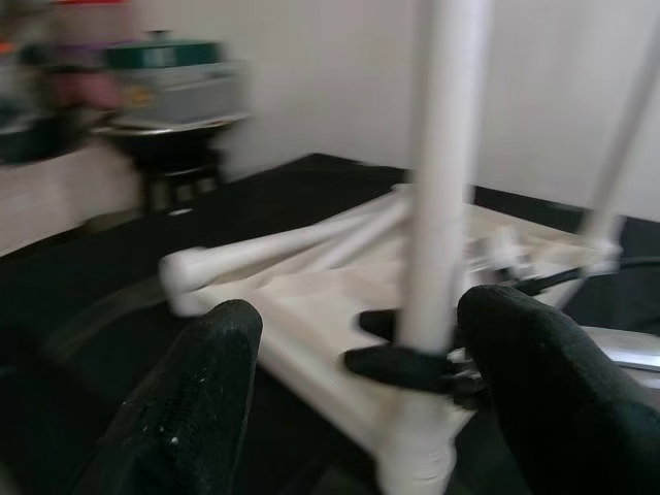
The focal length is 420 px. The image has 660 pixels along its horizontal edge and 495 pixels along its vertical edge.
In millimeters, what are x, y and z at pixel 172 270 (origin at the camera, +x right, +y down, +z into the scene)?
(-185, 26, 479)

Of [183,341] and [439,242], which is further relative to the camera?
[439,242]

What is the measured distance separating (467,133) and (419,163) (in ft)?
0.096

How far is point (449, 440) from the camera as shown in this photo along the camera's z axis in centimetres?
30.0

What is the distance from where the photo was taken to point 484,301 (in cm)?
9.3

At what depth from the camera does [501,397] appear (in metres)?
0.081

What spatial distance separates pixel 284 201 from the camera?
80.6 cm

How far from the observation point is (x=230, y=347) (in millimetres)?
80

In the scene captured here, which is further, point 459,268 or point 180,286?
point 180,286

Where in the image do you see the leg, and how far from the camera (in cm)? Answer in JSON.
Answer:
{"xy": [437, 186], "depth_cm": 22.7}

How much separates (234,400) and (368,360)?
192 mm

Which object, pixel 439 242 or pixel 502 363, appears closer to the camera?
pixel 502 363

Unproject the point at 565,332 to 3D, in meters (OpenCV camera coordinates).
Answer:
(0.039, 0.014, 0.070)

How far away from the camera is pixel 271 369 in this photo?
1.426ft

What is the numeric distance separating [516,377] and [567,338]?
0.043 feet

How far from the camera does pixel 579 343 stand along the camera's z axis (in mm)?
68

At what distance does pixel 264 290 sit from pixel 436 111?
34.6 centimetres

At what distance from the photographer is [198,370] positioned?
70 millimetres
